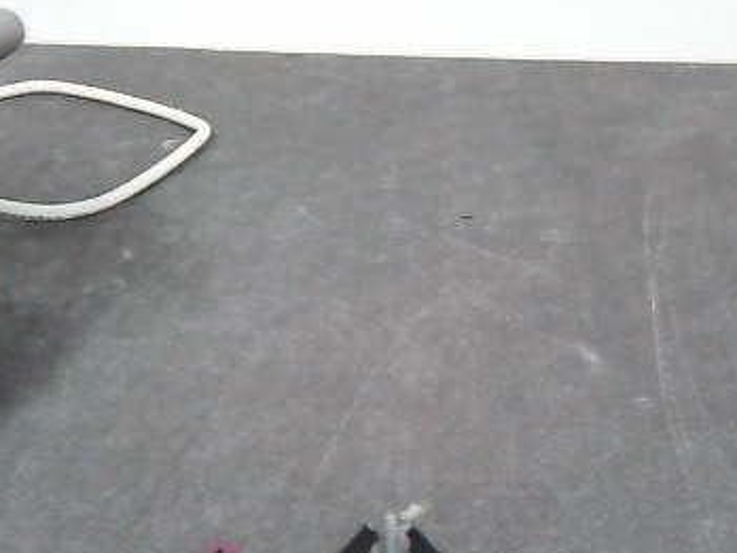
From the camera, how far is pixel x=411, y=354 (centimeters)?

It's about 38.2 centimeters away.

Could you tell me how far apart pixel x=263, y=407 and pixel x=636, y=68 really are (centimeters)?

Just about 49.2 centimeters.

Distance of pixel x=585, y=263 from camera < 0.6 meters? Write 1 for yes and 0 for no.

1

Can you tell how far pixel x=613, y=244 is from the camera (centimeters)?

Looks like 47.2 centimeters.

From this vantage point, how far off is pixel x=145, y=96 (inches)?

Roughly 25.5 inches from the viewpoint.

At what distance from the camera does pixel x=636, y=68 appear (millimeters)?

Its depth is about 729 millimeters.

